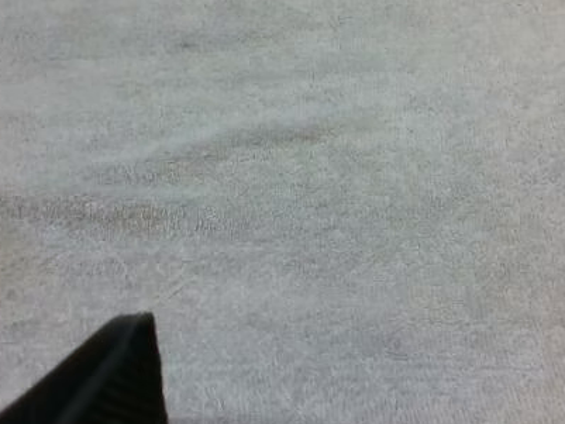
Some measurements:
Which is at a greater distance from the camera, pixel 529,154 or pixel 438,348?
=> pixel 529,154
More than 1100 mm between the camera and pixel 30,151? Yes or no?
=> no
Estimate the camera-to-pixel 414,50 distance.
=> about 513 mm
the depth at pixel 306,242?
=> about 423 mm
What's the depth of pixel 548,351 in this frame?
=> about 366 mm
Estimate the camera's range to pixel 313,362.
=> about 377 mm
